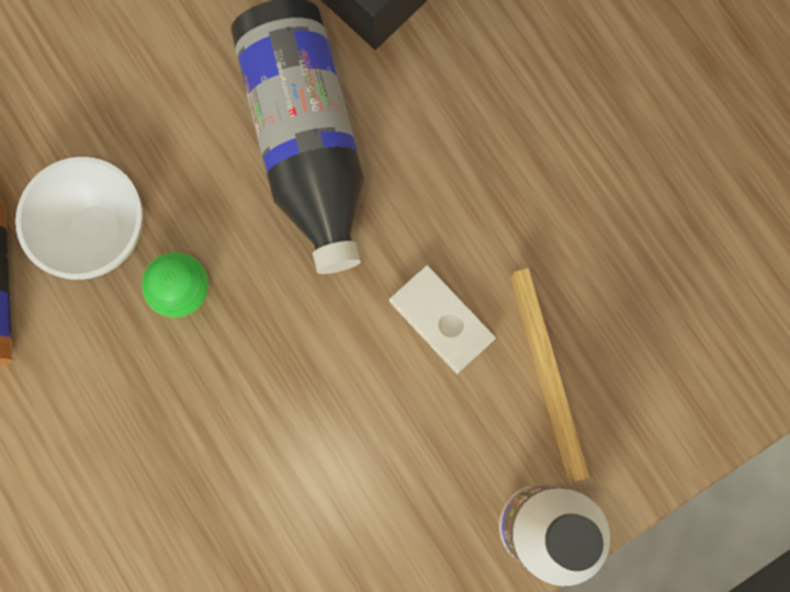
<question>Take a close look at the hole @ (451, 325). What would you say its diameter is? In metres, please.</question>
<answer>0.018 m.</answer>
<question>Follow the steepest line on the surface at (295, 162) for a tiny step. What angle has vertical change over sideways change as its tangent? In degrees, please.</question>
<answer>19°.</answer>
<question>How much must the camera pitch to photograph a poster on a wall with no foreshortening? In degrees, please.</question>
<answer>80°.</answer>
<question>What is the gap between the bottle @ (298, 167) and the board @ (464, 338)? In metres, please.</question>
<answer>0.033 m.</answer>
